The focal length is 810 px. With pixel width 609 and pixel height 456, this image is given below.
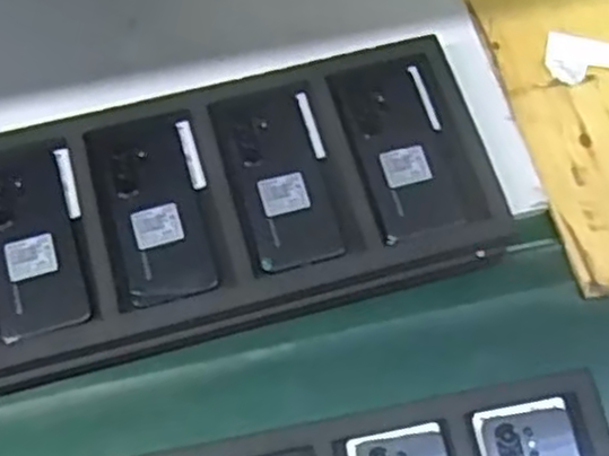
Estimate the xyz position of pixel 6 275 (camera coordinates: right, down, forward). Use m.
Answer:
(-0.256, 0.041, 0.690)

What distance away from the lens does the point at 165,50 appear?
853 mm

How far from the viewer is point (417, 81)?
30.95 inches

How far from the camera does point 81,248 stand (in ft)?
2.317

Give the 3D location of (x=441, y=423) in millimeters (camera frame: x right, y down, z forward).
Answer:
(119, 170, 706)

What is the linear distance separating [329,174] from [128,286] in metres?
0.208

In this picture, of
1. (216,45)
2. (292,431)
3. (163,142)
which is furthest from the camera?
(216,45)

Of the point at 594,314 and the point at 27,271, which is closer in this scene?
the point at 27,271

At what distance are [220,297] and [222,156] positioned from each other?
14.1 centimetres

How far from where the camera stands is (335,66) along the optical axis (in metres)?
0.791

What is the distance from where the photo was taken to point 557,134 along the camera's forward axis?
0.835 m

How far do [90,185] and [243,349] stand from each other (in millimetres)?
205

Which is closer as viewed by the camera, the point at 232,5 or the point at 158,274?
the point at 158,274

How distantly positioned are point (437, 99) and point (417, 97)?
2.0 centimetres

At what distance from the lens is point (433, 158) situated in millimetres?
758

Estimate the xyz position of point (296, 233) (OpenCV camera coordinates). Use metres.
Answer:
(-0.007, 0.005, 0.724)

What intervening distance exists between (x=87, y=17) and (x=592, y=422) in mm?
648

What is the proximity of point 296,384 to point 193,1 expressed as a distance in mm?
432

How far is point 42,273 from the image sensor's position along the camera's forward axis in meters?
0.693

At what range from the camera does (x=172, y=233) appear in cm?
71.9

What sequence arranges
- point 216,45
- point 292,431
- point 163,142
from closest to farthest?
1. point 292,431
2. point 163,142
3. point 216,45

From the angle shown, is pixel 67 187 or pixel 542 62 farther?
pixel 542 62

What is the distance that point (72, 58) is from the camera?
2.786 feet
